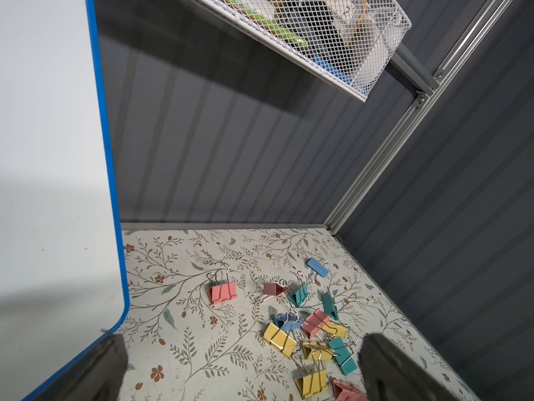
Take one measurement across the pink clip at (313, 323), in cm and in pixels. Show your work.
Actual size ≈ 5.0 cm
Edges: (305, 332), (324, 313)
Apparent size = sqrt((324 - 305)^2 + (332 - 313)^2) = 27 px
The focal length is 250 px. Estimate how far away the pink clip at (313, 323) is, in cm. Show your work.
Distance = focal length * actual size / apparent size = 250 * 5.0 / 27 = 46.3 cm
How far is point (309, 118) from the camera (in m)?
0.55
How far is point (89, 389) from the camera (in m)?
0.07
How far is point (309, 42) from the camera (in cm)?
30.0
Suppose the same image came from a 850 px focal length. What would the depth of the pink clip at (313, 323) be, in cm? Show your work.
Distance = focal length * actual size / apparent size = 850 * 5.0 / 27 = 157.4 cm
